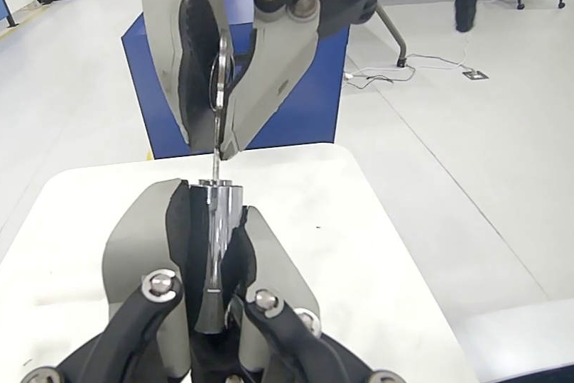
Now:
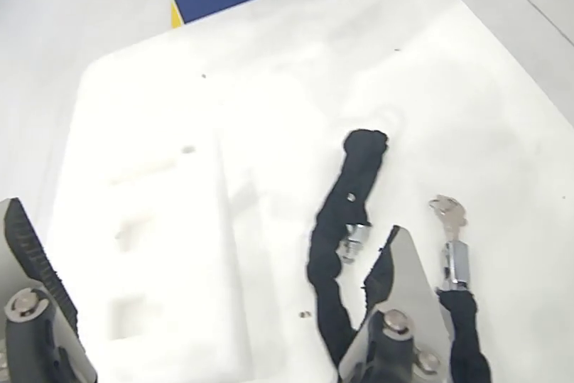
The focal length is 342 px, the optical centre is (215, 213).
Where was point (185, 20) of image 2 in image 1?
[155, 156]
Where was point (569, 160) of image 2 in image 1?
[443, 359]
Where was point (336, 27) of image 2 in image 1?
[274, 195]
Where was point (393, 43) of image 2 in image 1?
[316, 221]
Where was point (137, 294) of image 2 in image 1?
out of view
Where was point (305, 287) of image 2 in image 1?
out of view
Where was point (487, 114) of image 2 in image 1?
[381, 303]
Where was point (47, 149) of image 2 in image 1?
[0, 224]
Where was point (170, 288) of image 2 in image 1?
out of view
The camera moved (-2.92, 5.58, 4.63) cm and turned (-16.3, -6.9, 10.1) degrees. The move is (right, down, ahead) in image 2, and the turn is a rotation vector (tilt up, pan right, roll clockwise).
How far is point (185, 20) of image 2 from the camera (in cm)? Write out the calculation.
Same point in image 1: (155, 156)
Lens distortion: small
Without the rotation = (155, 156) rotated by (16.3, 6.9, -10.1) degrees = (175, 59)
Shift in y = 59 − 20 = 39 px
Pixels from centre = 59 − 213 = -154 px
Depth = (focal length × move down − pixels from centre × move ahead) ÷ shift = (342 × 5.58 − (-154) × 4.63) ÷ 39 = (1908.36 − (-713.02)) ÷ 39 = 2621.38 ÷ 39 = 67.2 cm
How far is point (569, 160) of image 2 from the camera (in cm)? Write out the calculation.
Same point in image 1: (443, 359)
Lens distortion: too large to triangulate
Depth ≈ 28.9 cm
